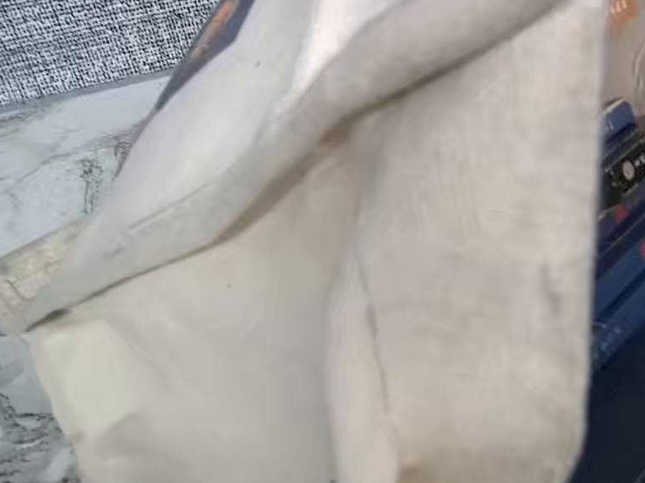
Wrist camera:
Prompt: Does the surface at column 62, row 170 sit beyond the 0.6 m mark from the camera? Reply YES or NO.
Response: NO.

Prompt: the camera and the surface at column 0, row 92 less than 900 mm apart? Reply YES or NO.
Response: YES.

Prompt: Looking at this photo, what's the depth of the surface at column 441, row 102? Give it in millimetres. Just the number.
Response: 67

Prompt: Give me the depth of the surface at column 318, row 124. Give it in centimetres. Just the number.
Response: 8.8

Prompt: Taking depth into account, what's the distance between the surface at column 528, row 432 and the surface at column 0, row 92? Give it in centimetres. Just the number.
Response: 53.8

